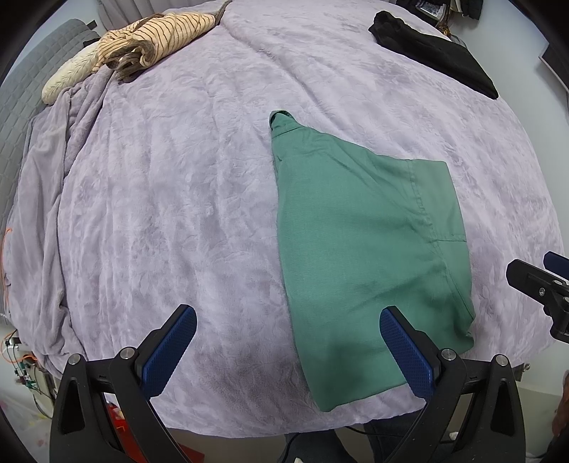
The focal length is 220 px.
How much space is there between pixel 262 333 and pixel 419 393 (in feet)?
0.661

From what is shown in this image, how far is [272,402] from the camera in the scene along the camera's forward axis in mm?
212

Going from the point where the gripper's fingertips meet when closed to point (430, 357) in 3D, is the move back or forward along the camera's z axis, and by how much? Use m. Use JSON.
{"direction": "back", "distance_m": 0.072}

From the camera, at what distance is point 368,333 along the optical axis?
0.206 meters

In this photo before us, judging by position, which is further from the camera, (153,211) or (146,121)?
(146,121)

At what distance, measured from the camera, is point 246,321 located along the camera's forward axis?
23.9cm

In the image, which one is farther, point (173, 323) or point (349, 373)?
point (349, 373)

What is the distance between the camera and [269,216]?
0.896ft

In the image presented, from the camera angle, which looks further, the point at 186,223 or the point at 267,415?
the point at 186,223

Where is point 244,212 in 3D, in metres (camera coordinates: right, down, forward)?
(-0.055, -0.036, 0.274)

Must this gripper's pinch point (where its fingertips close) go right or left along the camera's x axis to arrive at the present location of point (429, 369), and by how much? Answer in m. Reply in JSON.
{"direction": "right", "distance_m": 0.049}

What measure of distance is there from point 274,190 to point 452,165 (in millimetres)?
320

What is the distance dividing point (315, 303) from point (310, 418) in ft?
0.520

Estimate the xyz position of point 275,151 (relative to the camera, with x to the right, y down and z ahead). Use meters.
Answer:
(-0.016, -0.116, 0.268)

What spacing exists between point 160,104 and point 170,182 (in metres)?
0.242

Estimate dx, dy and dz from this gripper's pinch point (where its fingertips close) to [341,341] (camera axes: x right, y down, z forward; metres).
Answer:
(0.056, 0.069, 0.075)

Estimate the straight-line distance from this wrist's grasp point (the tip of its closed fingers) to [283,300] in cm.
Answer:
12.0

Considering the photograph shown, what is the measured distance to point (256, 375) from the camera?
22.1 cm

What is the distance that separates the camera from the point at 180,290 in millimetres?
250

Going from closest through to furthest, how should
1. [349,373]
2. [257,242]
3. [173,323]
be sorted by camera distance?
[173,323], [349,373], [257,242]

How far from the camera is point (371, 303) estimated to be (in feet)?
0.698

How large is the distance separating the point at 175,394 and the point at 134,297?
0.147 meters

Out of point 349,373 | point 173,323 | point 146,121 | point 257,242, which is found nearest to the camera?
point 173,323

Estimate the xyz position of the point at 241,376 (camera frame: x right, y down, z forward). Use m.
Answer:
(-0.055, 0.162, 0.221)

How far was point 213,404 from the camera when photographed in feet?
0.690

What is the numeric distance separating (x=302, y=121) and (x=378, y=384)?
37.5 cm

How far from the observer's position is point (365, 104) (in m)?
0.315
